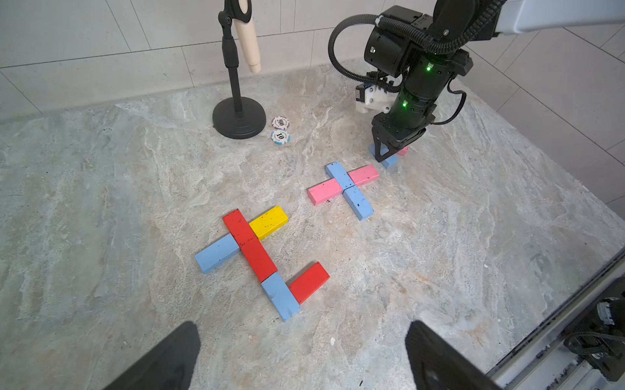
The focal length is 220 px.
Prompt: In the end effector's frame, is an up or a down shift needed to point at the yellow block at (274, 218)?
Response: Down.

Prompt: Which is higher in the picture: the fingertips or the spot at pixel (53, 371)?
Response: The fingertips.

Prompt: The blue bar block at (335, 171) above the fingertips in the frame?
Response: Yes.

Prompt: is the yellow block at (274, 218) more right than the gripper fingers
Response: No.

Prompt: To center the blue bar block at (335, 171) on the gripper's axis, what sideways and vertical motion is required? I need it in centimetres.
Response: Right 6.3 cm, down 5.4 cm.

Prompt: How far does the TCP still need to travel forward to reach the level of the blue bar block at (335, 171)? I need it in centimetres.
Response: Approximately 35.0 cm.

